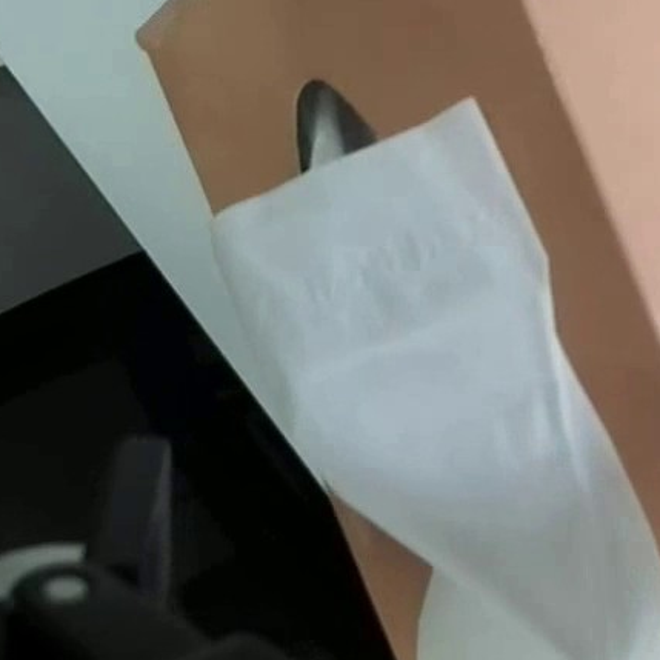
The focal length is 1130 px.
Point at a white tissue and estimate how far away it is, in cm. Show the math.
Location: (446, 402)
Edge pixels: (346, 504), (592, 407)
Apparent size = √((592 − 346)² + (504 − 407)²) = 264 px
True size ≈ 4.2 cm
Distance = focal length × true size / apparent size = 1130 × 4.2 / 264 = 18.0 cm
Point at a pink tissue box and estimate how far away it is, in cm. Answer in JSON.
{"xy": [646, 251], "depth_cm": 19.5}
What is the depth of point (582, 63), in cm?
19.6
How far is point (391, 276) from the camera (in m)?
0.190
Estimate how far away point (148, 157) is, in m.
0.530
